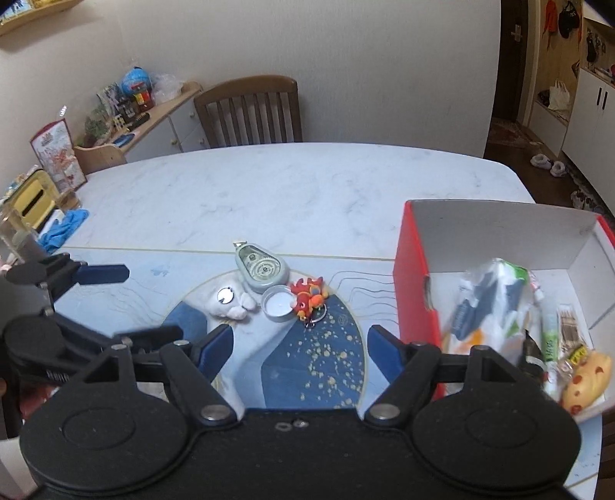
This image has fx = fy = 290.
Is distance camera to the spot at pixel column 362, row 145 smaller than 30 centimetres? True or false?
False

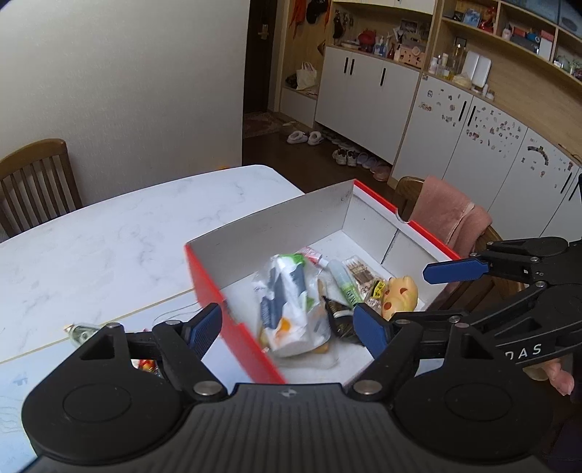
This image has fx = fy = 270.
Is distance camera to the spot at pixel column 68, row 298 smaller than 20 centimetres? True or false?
False

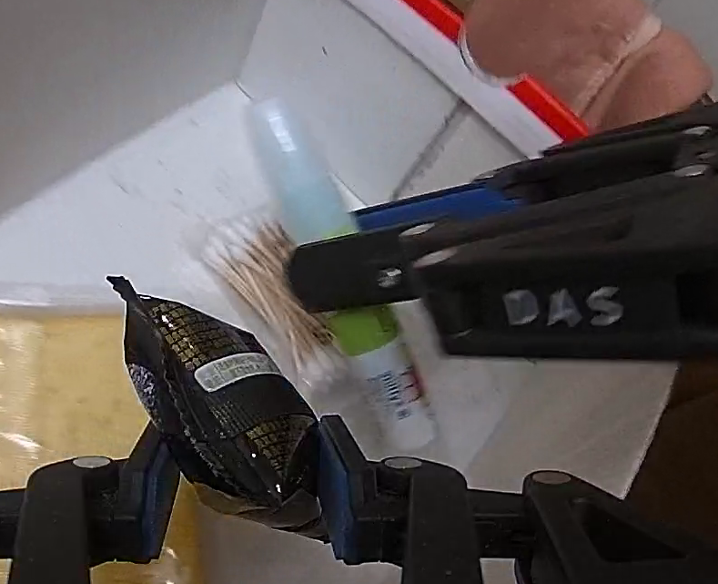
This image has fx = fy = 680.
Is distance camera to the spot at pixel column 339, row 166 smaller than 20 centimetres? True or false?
False

